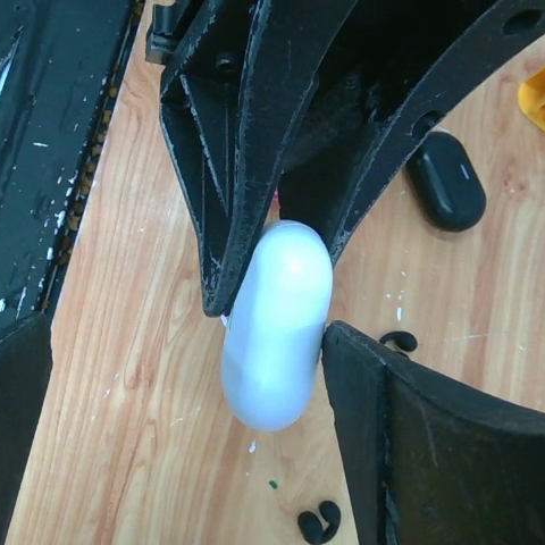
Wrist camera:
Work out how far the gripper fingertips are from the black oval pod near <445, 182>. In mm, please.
My estimate: 230 mm.
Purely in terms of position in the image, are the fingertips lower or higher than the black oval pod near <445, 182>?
In the image, the fingertips appear lower than the black oval pod near <445, 182>.
